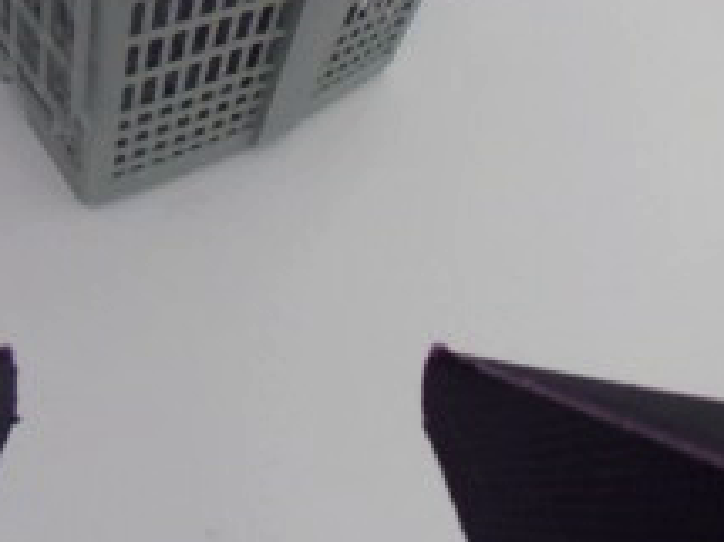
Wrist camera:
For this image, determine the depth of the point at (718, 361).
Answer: 29.3 centimetres
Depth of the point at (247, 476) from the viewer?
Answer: 21.5 centimetres
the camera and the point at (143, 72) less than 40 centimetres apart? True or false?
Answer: true
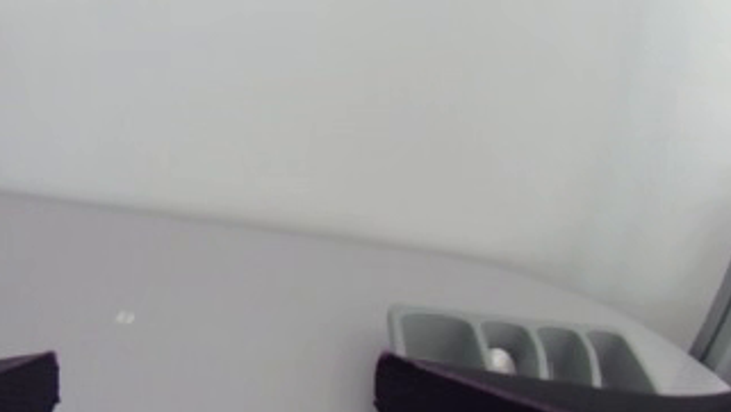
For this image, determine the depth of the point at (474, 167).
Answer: 74.6 centimetres
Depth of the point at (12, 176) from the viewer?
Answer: 69.8 centimetres
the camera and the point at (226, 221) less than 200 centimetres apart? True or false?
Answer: true
